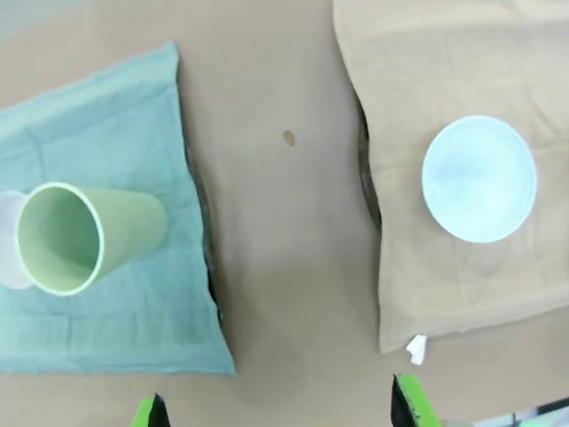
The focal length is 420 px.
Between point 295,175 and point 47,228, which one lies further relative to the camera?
point 295,175

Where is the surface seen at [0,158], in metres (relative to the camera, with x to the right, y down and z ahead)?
(-0.325, -0.069, 0.400)

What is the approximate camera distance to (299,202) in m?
0.428

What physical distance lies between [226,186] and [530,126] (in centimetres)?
32.4

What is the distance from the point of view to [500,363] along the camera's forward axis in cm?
41.4

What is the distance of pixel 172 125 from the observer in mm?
400

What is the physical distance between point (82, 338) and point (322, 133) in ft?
1.136

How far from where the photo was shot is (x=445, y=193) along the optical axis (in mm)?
375

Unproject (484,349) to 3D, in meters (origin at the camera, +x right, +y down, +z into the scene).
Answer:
(0.230, 0.149, 0.418)

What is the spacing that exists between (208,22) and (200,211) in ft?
0.674

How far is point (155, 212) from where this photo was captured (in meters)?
0.381

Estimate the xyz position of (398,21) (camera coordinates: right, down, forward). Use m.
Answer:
(0.124, -0.205, 0.403)

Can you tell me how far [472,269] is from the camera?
39.2 centimetres

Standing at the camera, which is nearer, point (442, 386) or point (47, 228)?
point (47, 228)

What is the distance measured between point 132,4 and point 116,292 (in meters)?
0.323

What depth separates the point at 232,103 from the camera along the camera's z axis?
420 mm

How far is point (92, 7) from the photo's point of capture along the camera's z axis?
1.335 feet

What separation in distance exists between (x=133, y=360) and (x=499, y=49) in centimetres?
52.1

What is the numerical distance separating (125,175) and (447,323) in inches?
14.59

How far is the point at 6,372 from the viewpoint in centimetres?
43.6
